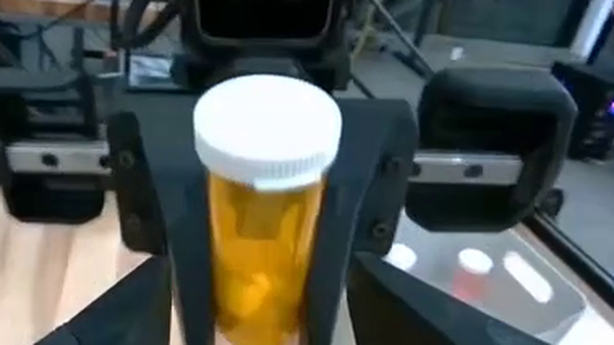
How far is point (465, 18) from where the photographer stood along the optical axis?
201.23 inches

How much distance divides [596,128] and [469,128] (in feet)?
11.899

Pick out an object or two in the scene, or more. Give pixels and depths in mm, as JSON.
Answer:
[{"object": "bottle", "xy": [260, 251], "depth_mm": 102}]

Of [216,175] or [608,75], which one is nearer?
[216,175]

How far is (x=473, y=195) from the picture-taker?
199 millimetres

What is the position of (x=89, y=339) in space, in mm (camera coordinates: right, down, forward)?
(-29, 22, 65)

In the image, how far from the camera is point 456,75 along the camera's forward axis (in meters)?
0.170

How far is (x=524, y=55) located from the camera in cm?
507.2

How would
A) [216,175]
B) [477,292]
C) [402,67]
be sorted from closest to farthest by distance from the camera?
[216,175]
[477,292]
[402,67]

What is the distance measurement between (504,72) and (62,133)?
0.142 metres

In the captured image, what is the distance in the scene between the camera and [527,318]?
473 mm

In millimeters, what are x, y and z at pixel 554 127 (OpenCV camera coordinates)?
(73, -13, 172)

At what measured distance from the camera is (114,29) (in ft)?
4.671

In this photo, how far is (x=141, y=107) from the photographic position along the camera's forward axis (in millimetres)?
145

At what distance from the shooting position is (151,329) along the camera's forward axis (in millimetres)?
80

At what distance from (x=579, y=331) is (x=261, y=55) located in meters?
0.478

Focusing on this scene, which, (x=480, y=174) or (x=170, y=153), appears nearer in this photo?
(x=170, y=153)

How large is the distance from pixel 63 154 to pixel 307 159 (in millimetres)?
110
